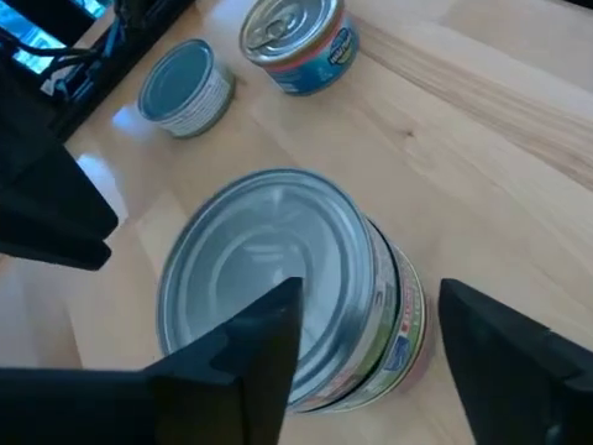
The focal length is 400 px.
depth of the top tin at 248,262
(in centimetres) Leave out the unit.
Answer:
13.0
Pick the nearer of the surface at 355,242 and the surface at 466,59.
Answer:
surface at 355,242
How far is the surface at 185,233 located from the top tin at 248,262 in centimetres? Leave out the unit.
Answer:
3.1
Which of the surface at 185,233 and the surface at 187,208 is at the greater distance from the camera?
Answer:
surface at 187,208
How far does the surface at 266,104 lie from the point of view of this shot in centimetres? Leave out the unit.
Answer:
32.6
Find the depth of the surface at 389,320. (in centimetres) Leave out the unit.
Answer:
12.2
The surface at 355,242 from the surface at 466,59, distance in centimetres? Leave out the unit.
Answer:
19.2
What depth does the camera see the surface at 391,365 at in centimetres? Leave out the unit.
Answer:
13.8
